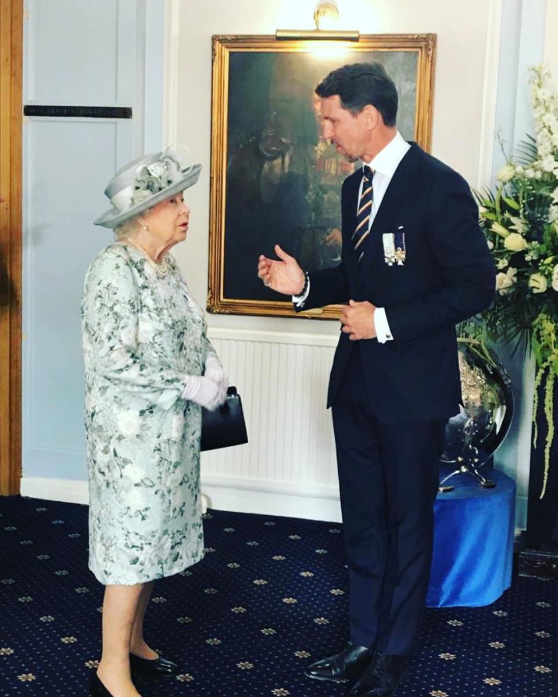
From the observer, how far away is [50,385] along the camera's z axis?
4.95 m

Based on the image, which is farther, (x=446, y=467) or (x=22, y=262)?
(x=22, y=262)

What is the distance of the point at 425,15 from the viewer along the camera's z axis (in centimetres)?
443

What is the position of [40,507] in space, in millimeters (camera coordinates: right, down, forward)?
(-1179, 788, 4824)

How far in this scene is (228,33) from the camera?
4.66 meters

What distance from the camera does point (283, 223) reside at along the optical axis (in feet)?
15.3

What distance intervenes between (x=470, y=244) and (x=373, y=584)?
3.60 ft

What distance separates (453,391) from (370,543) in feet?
1.81

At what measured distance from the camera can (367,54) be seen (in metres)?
4.48

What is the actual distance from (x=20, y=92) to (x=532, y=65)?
243cm

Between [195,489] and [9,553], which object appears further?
[9,553]

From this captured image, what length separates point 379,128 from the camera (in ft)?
9.47

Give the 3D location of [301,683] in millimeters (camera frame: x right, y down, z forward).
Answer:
(70, 1048, 3039)

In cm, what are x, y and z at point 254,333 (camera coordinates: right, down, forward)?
(-12, -7, 473)

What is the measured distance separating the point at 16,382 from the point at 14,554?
1133 millimetres

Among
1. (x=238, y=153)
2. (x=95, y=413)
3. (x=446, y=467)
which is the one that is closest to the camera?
(x=95, y=413)

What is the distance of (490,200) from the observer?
13.6 feet

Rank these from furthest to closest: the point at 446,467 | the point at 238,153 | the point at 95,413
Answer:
the point at 238,153
the point at 446,467
the point at 95,413

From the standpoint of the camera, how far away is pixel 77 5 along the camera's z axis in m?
4.69

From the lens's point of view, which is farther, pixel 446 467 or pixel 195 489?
pixel 446 467

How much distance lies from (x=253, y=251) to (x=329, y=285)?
160cm

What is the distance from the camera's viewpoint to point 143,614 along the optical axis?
10.0 ft

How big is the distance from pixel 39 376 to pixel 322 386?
146 centimetres
